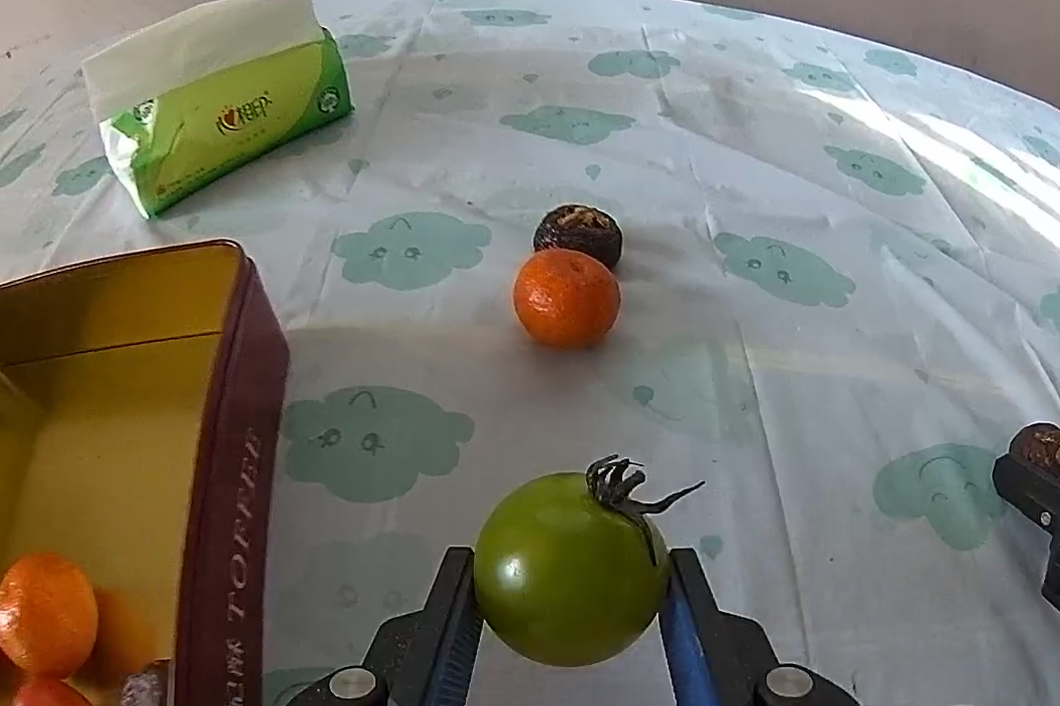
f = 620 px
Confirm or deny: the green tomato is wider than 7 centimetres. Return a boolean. False
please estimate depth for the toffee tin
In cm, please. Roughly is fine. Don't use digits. Fifteen centimetres.
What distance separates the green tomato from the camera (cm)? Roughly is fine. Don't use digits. Ten centimetres.
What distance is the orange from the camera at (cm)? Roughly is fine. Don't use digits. Twenty-one centimetres.
